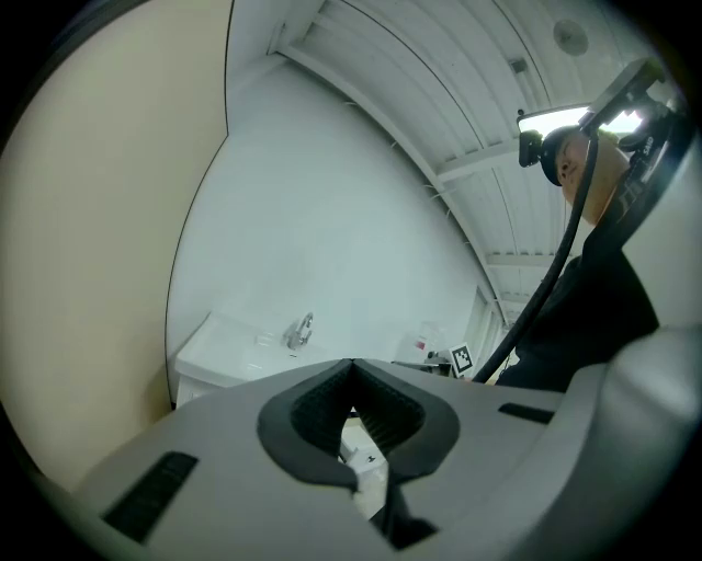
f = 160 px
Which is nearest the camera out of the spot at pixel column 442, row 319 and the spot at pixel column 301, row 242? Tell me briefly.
It looks like the spot at pixel column 301, row 242 is nearer.
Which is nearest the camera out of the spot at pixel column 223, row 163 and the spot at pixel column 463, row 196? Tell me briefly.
It looks like the spot at pixel column 223, row 163 is nearer.
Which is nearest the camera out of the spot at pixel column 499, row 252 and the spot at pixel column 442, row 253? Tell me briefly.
It looks like the spot at pixel column 442, row 253 is nearer.
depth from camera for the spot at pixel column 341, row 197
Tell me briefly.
1.17 m from the camera.
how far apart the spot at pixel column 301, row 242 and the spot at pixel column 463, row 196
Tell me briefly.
Just about 2.10 m.
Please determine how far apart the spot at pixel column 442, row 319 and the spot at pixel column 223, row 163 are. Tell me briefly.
I get 2.70 m.
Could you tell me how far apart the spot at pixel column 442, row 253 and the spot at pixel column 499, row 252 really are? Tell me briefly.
Somewhere around 1.49 m.
